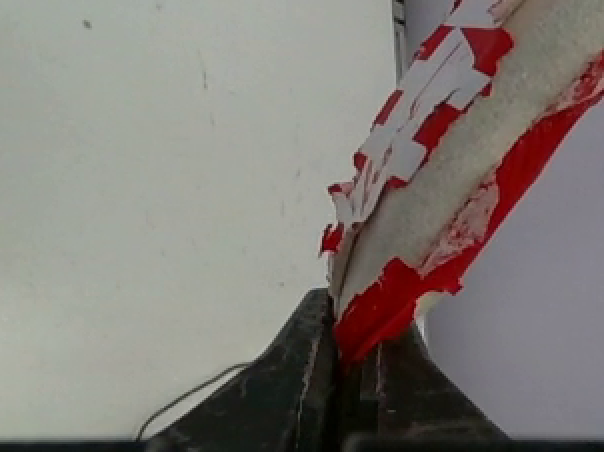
Query: Determine whether the point at 511,179 is located at a distance greater than 6 cm from the camera.
[a] No
[b] Yes
Result: b
Query: how far is it the point at 161,51 to the point at 77,345
[a] 38.0 cm
[b] 24.7 cm
Result: b
Query: Estimate the camera's range to the point at 481,191.
[a] 10.3 cm
[b] 15.8 cm
Result: a
Query: Distance between the point at 199,121 and the point at 481,191 please
[a] 15.0 cm
[b] 29.6 cm
[c] 58.4 cm
Result: c
